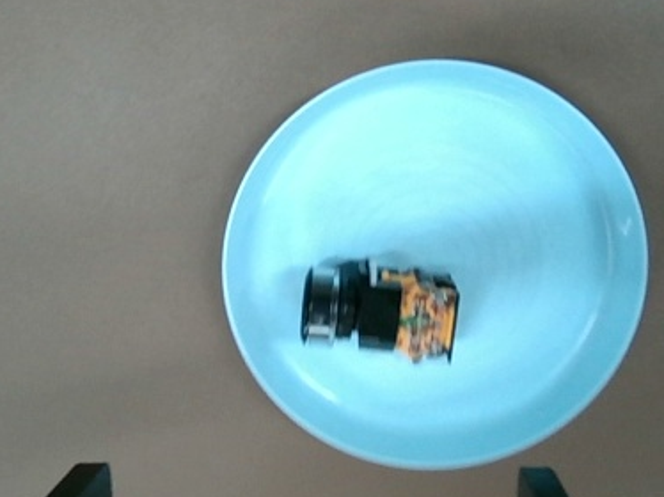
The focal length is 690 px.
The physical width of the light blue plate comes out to 18.5 centimetres.
